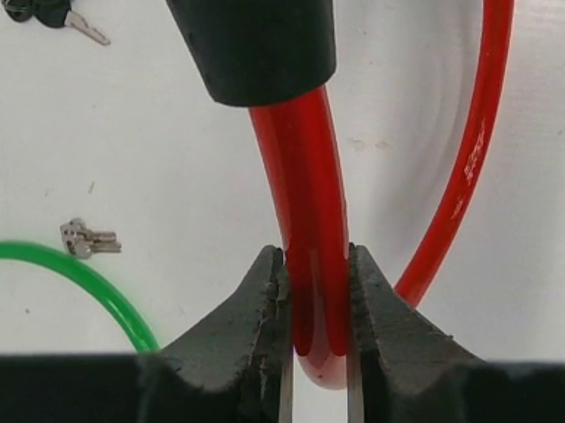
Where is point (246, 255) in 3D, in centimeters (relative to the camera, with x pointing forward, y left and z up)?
(34.6, 2.1, -2.6)

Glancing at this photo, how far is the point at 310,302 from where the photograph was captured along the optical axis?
11.9 cm

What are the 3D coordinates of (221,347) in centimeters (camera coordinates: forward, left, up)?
(8.3, 0.9, -1.9)

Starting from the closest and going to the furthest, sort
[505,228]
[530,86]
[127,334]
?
[530,86]
[505,228]
[127,334]

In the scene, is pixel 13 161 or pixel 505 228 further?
pixel 13 161

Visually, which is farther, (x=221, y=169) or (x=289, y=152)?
(x=221, y=169)

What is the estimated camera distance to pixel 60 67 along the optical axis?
0.36m

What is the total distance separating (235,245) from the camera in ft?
1.14

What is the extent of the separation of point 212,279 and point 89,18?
0.567ft

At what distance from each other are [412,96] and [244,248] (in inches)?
5.26

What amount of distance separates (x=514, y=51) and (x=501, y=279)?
0.12m

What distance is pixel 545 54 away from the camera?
255 mm

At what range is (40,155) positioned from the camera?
38.5 centimetres

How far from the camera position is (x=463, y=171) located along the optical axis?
0.26 m

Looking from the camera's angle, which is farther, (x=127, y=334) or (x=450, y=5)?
(x=127, y=334)

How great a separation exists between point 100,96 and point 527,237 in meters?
0.26

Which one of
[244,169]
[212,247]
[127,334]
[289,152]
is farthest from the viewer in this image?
[127,334]

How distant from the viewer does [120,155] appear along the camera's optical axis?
361 mm

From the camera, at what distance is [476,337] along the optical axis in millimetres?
305

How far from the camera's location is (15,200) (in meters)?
0.40

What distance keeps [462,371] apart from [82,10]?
35.9 centimetres

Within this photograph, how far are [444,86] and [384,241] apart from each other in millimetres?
88

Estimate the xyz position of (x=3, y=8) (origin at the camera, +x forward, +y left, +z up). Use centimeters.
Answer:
(36.4, 17.4, 12.8)
